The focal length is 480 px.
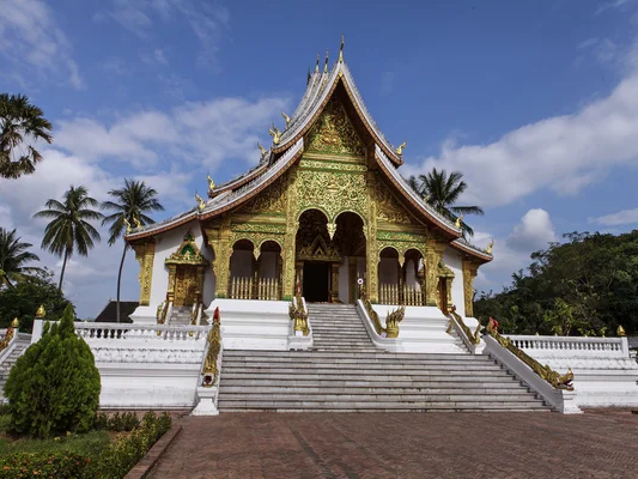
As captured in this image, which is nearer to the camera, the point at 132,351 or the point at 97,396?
the point at 97,396

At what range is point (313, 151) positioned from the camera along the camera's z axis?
17.5 metres

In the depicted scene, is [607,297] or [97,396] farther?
[607,297]

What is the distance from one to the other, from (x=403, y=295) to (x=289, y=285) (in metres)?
4.24

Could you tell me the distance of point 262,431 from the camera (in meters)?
7.12

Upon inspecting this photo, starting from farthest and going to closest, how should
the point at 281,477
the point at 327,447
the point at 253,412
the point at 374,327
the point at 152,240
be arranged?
1. the point at 152,240
2. the point at 374,327
3. the point at 253,412
4. the point at 327,447
5. the point at 281,477

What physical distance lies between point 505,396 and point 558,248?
38.6 m

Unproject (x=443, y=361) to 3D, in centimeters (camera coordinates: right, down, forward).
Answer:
(313, 305, 1211)

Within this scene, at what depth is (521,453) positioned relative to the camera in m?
5.90

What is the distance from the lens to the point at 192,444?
20.3 ft

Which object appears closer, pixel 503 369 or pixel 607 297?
pixel 503 369

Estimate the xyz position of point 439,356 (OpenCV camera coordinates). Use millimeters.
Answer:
(3099, 2990, 12348)

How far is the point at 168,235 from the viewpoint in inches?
707

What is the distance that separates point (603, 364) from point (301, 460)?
34.3 feet

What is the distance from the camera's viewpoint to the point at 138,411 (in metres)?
9.69

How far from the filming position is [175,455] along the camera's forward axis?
5564 mm

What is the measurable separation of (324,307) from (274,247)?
11.7 ft

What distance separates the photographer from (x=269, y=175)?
52.7 ft

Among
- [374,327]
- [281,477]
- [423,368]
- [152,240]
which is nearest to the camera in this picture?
[281,477]

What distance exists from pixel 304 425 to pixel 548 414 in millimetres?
5269

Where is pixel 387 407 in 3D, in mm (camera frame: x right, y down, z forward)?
(1366, 3365, 9639)

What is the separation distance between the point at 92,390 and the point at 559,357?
11.1 m

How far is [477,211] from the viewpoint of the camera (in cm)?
3041
